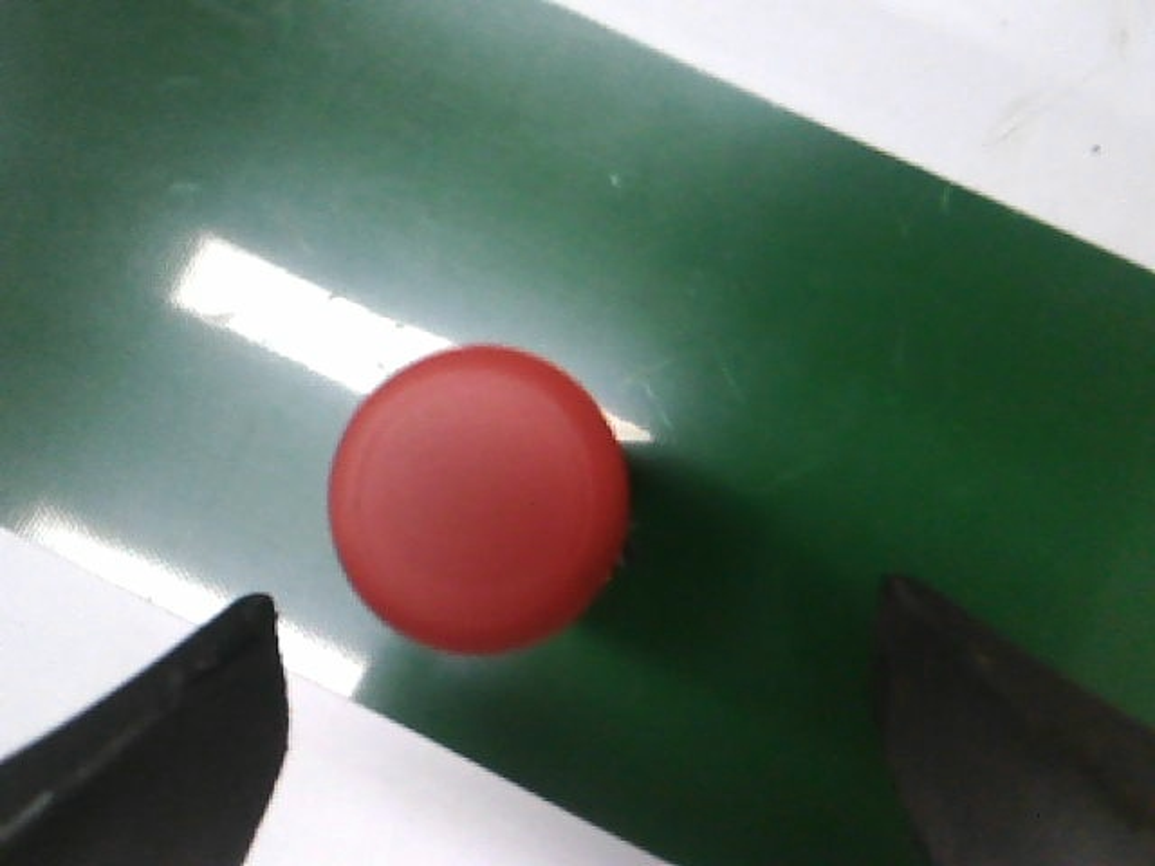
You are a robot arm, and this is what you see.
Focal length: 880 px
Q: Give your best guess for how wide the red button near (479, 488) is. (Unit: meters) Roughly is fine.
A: roughly 0.04m
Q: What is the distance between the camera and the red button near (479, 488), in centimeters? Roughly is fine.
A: roughly 11cm
